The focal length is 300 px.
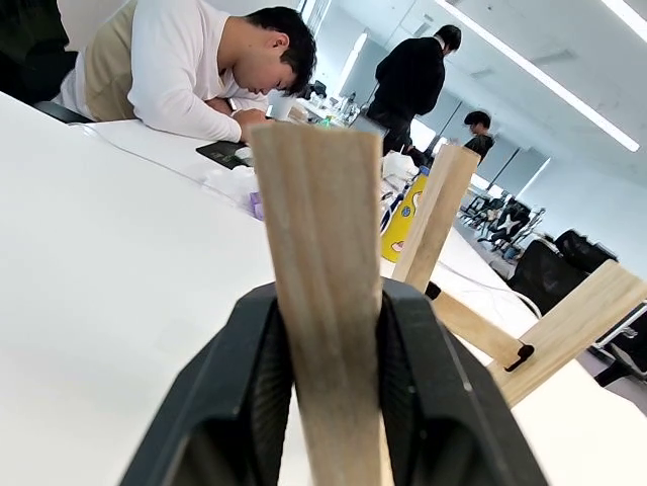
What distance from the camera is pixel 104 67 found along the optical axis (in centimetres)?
77.0

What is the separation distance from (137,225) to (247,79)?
0.783 meters

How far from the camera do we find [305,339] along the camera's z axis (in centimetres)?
7.2

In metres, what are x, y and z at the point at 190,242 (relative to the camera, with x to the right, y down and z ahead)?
(-0.176, -0.028, 0.387)

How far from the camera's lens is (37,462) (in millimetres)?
159

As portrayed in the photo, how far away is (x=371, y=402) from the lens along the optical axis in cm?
7.7

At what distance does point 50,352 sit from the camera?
0.207 m

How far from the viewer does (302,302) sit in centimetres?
6.9

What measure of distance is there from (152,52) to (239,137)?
251 millimetres

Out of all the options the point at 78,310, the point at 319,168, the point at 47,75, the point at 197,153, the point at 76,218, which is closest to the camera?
the point at 319,168

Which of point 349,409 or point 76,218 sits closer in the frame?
point 349,409

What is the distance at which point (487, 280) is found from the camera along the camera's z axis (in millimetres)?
1030

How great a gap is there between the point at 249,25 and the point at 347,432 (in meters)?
1.101

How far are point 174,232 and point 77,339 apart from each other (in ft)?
0.629

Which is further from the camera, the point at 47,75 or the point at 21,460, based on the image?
the point at 47,75

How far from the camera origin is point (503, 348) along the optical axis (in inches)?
9.93

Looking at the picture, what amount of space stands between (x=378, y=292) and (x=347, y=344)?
0.048 ft

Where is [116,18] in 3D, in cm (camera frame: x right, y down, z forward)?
(-51.8, -59.8, 73.5)

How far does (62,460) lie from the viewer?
166mm

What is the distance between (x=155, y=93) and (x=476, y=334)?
0.733 meters

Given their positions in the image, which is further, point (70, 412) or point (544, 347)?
point (544, 347)

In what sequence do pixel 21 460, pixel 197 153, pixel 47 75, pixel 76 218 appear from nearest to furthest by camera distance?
pixel 21 460
pixel 76 218
pixel 197 153
pixel 47 75

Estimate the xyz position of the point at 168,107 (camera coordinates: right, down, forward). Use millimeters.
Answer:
(-337, -327, 641)
